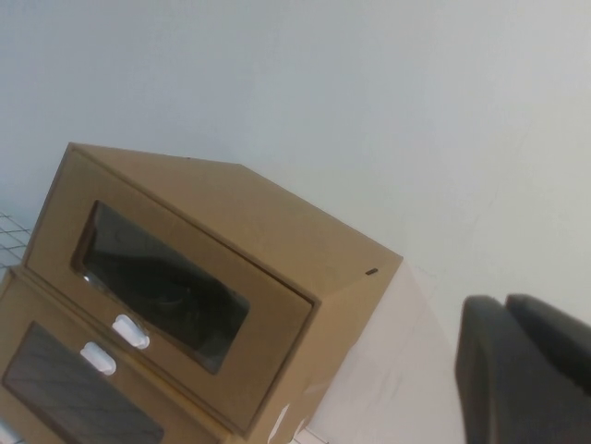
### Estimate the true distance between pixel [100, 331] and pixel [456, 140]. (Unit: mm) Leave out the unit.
502

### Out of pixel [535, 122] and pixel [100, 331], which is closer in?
pixel [100, 331]

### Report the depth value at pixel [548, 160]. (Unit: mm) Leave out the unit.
705

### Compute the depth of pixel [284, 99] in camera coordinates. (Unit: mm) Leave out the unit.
827

